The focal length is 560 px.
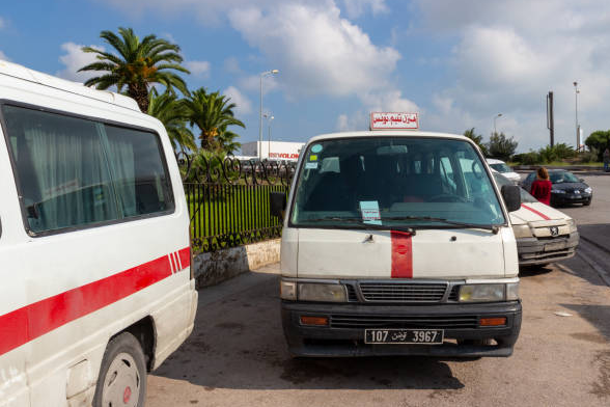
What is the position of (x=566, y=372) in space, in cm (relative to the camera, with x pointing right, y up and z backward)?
(219, -141, -466)

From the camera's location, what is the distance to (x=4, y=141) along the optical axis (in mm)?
2404

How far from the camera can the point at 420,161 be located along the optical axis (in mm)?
4928

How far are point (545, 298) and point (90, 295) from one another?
632 centimetres

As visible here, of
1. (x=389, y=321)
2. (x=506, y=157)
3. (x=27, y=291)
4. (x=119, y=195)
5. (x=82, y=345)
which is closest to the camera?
(x=27, y=291)

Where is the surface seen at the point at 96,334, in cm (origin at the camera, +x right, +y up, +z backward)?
(-109, -69, -292)

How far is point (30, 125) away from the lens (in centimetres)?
266

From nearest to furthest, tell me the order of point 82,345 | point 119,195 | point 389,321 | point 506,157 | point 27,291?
point 27,291
point 82,345
point 119,195
point 389,321
point 506,157

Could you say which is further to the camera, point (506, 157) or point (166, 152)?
point (506, 157)

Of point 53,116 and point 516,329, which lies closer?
point 53,116

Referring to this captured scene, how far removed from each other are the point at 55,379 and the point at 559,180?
22124 millimetres

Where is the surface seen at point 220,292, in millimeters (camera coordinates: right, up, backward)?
(-1206, -1265, -7937)

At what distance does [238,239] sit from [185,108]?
19.6 metres

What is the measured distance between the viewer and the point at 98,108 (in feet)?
10.9

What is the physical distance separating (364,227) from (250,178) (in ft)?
19.8

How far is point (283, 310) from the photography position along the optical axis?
4.28 metres

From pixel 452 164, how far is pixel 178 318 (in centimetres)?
270

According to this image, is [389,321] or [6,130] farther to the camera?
[389,321]

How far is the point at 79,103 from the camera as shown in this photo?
10.2 ft

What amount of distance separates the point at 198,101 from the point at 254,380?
3655 cm

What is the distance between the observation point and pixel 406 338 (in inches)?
163

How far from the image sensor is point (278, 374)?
4.67 meters

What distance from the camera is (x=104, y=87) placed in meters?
26.2
